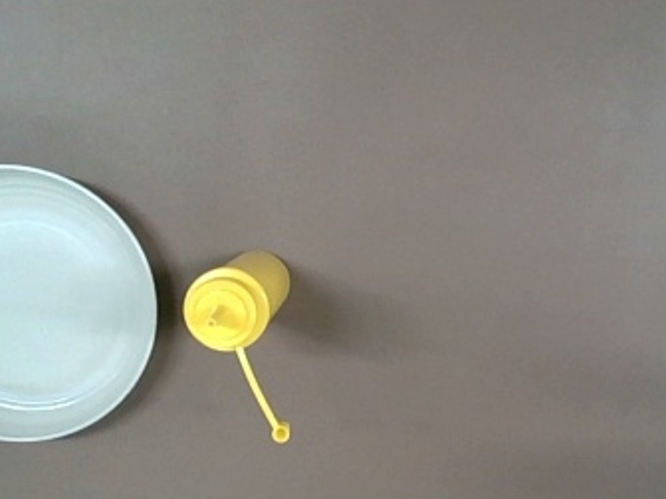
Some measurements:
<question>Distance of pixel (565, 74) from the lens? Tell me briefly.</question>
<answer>It's roughly 55.3 cm from the lens.</answer>
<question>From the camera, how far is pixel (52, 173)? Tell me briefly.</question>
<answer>Its depth is about 58.0 cm.</answer>
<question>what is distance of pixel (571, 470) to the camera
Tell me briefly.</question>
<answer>Close to 58.0 cm.</answer>
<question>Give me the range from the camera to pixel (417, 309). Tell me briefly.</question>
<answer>57.4 cm, roughly.</answer>
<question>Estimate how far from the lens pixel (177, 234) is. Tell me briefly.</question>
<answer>That's 57.9 cm.</answer>
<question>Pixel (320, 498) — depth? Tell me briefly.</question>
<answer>Estimated at 59.3 cm.</answer>
